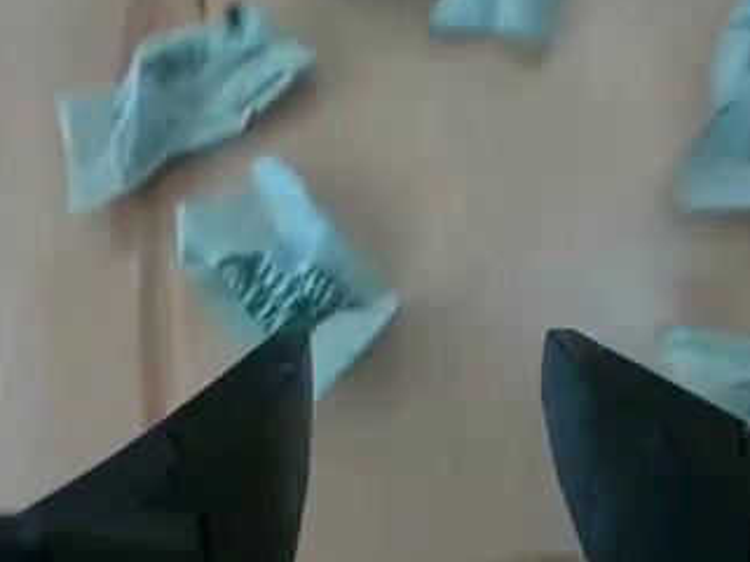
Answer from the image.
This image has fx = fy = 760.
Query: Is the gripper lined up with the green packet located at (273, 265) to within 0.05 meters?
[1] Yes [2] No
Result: [1]
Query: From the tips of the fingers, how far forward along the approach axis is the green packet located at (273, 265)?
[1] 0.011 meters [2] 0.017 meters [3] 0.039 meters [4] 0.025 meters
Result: [3]
